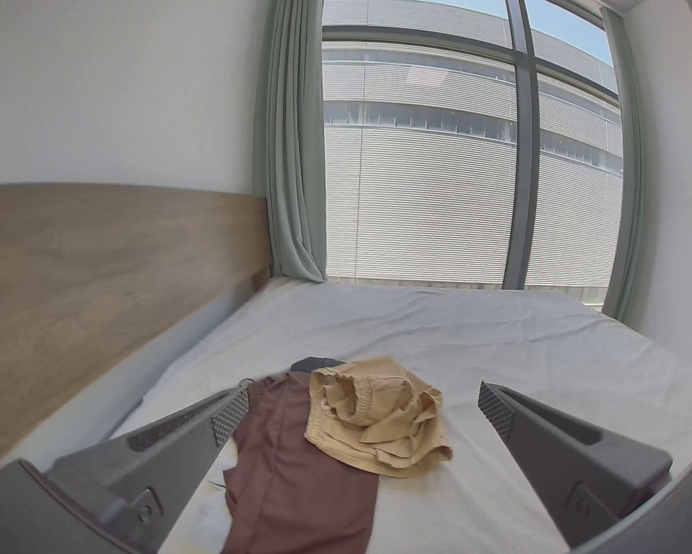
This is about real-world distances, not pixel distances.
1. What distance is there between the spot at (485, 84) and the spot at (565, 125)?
about 66.8 centimetres
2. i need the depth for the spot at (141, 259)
about 51.8 centimetres
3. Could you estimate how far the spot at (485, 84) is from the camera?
about 125.0 centimetres
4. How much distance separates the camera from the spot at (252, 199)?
about 117.2 centimetres
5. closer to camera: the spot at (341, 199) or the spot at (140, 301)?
the spot at (140, 301)
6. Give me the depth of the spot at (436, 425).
about 40.9 centimetres
